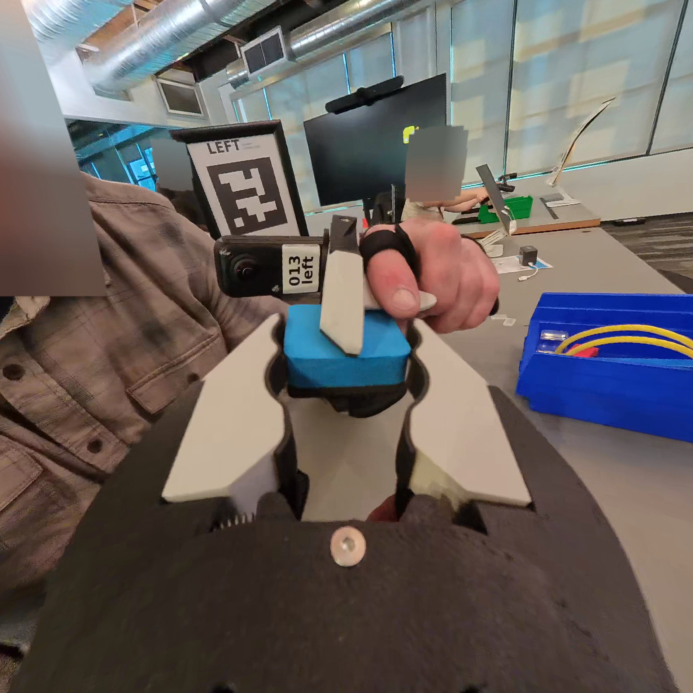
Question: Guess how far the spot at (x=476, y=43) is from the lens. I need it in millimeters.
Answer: 3590 mm

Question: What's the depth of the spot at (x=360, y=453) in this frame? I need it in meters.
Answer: 0.395 m

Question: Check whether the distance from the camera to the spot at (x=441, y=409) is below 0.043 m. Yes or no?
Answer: No

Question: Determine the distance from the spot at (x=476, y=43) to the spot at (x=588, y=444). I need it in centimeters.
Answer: 521.5 cm

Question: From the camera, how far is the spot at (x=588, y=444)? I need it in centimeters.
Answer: 34.6 cm

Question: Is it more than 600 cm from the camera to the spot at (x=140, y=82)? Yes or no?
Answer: No

